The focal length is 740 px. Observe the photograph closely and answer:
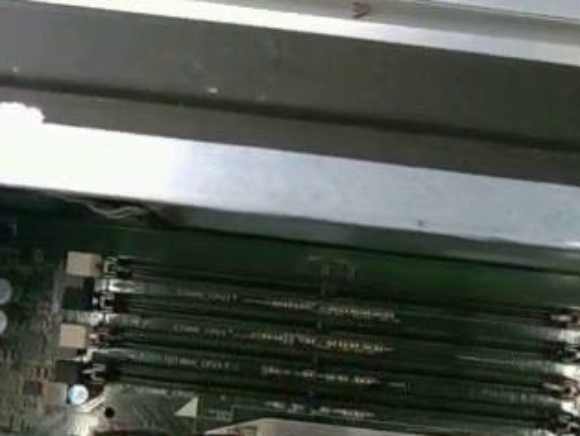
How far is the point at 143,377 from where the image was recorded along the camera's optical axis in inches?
8.53

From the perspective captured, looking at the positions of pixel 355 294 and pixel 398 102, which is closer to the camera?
pixel 398 102

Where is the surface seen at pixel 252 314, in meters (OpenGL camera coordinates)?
(-0.011, -0.029, -0.219)

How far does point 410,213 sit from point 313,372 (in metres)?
0.15

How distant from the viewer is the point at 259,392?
217mm

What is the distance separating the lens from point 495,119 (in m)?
0.07

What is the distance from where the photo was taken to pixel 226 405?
8.56 inches

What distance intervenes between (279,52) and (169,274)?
155mm

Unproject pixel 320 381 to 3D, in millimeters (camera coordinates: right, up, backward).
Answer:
(9, -49, -217)

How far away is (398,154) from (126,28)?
0.03 meters

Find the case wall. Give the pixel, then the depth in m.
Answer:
(277, 174), 0.074 m

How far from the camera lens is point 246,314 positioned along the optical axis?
21.9 cm

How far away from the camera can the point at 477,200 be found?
0.241 feet

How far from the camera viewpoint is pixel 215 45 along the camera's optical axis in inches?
2.90

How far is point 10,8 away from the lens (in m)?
0.07

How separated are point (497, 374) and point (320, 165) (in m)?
0.16

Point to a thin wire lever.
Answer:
(156, 433)

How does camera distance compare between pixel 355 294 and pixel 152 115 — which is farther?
pixel 355 294
